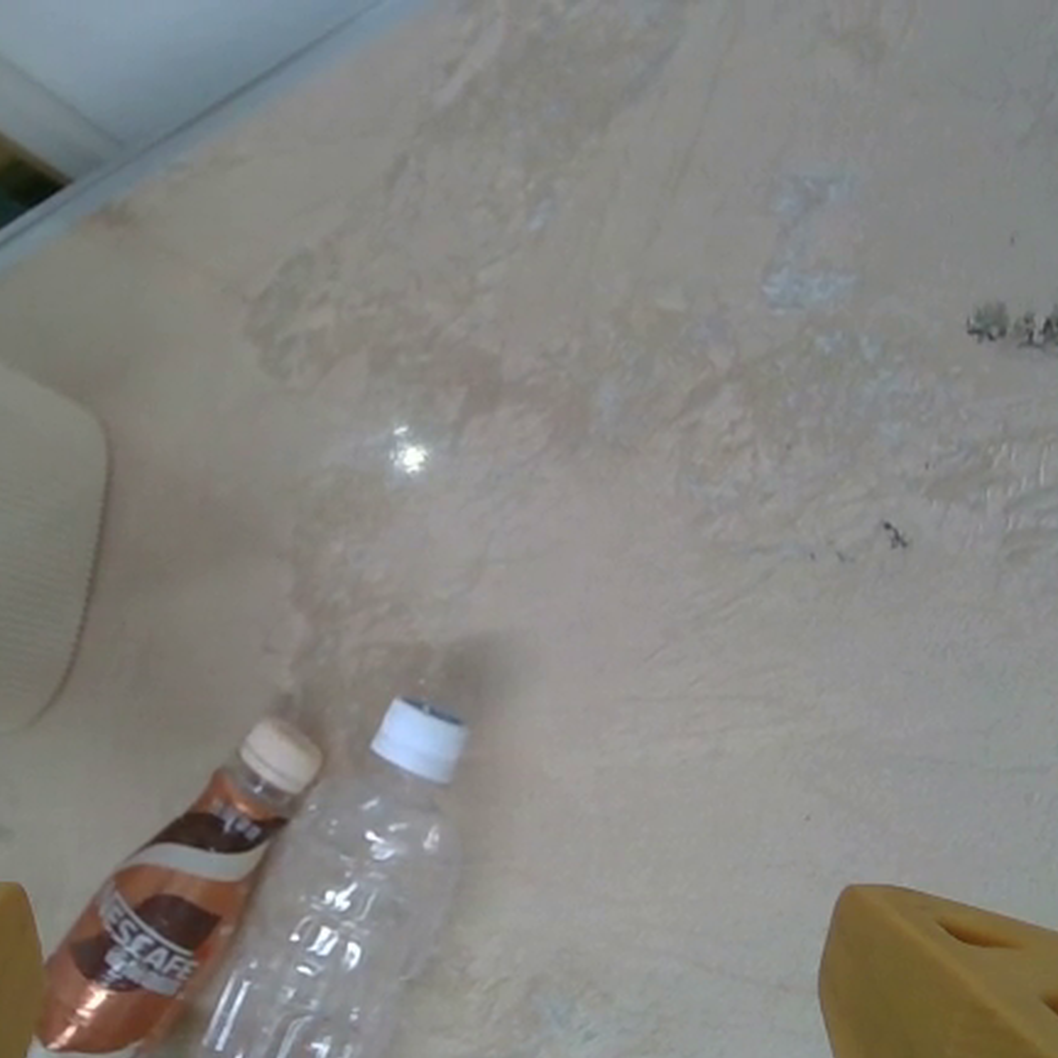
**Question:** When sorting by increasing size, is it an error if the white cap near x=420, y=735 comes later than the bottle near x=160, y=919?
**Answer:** yes

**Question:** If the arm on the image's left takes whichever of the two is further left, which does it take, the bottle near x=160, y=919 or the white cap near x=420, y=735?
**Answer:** the bottle

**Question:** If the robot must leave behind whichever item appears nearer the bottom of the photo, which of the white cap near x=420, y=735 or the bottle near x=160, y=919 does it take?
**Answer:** the white cap

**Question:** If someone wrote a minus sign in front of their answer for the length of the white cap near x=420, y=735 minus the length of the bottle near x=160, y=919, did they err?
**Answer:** no

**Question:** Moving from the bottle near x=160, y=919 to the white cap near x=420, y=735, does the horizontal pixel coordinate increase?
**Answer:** yes

